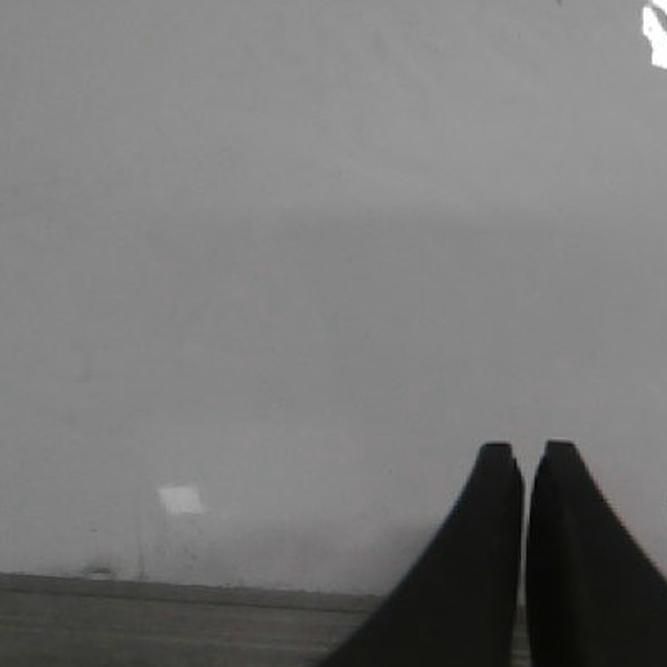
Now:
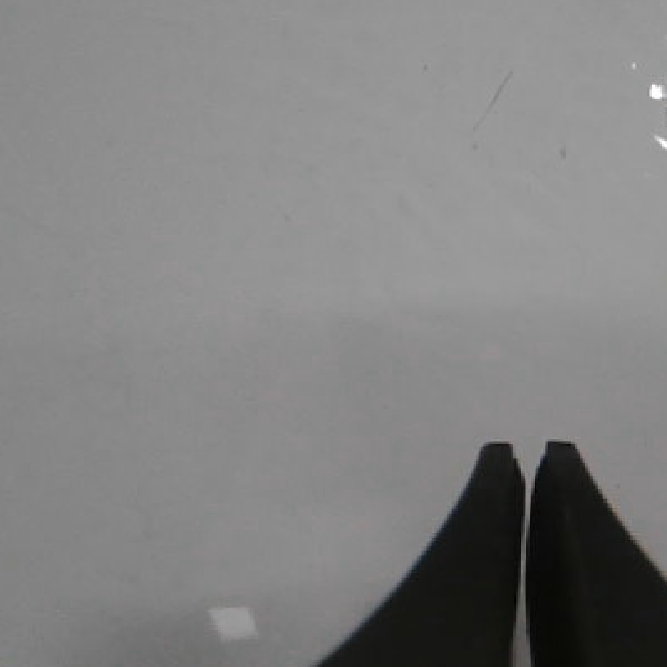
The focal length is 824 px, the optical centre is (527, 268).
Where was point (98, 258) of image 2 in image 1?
[35, 80]
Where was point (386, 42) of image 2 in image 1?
out of view
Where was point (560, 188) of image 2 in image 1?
[555, 37]
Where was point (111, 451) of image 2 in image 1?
[47, 291]
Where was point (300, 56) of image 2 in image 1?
out of view
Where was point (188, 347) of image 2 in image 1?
[135, 185]
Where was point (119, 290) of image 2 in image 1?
[59, 117]
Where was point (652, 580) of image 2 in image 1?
on the gripper
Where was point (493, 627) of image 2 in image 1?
on the gripper
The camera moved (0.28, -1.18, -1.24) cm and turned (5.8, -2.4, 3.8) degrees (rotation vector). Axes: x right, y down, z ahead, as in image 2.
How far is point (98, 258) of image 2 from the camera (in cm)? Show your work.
Same point in image 1: (35, 80)
Lens distortion: small
Without the rotation = (35, 80) rotated by (-5.8, 2.4, -3.8) degrees = (80, 200)
Parallax in y = 200 − 258 = -58 px
Pixels from centre = 200 − 268 = -68 px
Depth = (focal length × move down − pixels from centre × move ahead) / parallax = (824 × (-1.18) − (-68) × (-1.24)) / (-58) = (-972.32 − 84.32) / (-58) = -1056.64 / (-58) = 18.2 cm
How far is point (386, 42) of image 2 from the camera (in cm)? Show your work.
Same point in image 1: out of view, so can't triangulate
Depth ≈ 18.9 cm
